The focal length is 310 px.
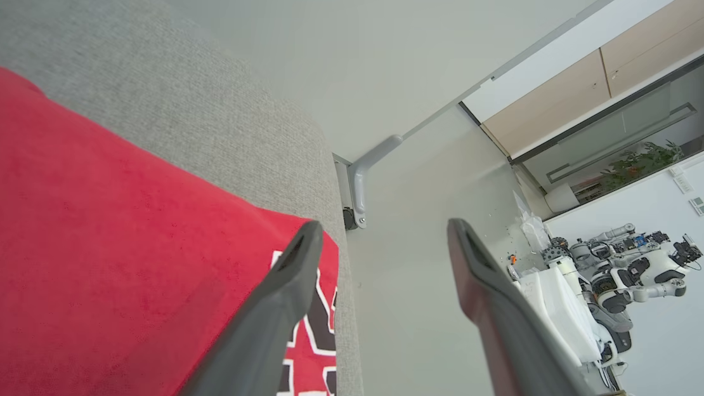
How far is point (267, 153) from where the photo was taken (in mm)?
237

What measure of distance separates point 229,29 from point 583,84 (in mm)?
3653

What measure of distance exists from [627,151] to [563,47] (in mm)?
2067

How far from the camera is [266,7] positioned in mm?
536

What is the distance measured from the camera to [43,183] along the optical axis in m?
0.093

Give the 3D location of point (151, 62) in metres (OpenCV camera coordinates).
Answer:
(-0.119, -0.080, 0.192)

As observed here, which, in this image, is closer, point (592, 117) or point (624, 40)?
point (624, 40)

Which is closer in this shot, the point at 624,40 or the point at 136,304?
the point at 136,304

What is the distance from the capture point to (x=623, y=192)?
285.9 centimetres

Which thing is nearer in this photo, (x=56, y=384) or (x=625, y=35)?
(x=56, y=384)

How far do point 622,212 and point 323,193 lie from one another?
3592 mm

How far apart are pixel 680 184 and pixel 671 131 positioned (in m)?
1.446

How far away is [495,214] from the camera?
229.7 cm

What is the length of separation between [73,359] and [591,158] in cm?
496.8

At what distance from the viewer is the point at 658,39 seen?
263.0 centimetres

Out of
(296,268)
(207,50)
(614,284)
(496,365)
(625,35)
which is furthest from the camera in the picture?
(625,35)

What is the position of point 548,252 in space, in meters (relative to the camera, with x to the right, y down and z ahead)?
(1.694, 0.468, 2.572)

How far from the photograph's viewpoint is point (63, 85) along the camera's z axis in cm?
14.7

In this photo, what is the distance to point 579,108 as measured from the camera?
3284 mm

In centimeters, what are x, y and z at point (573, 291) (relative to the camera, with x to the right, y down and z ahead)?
(122.9, 52.2, 164.1)

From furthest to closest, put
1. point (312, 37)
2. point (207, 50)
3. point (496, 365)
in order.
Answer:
point (312, 37) → point (207, 50) → point (496, 365)

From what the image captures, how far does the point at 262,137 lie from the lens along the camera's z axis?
24.2 centimetres

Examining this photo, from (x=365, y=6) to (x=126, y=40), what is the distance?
0.465 m
